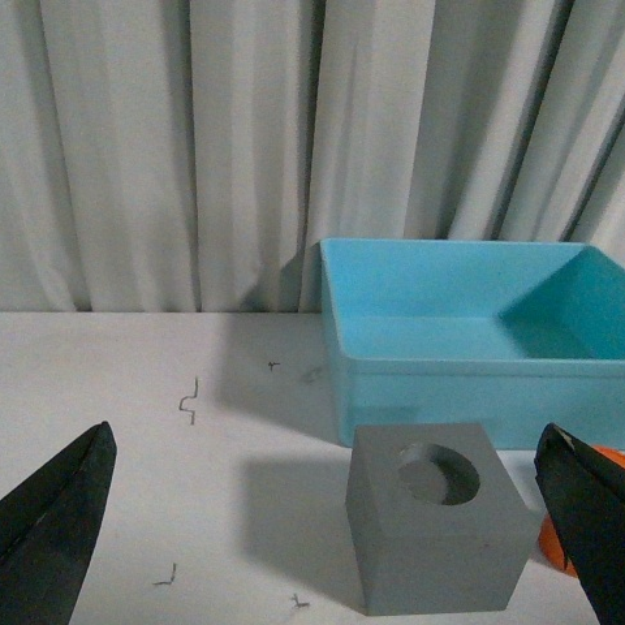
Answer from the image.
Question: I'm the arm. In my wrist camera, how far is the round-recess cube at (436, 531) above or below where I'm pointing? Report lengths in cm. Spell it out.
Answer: Eighteen centimetres down

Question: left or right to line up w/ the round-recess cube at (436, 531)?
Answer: Right

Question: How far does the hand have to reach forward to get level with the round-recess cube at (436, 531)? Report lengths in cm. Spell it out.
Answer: Eleven centimetres

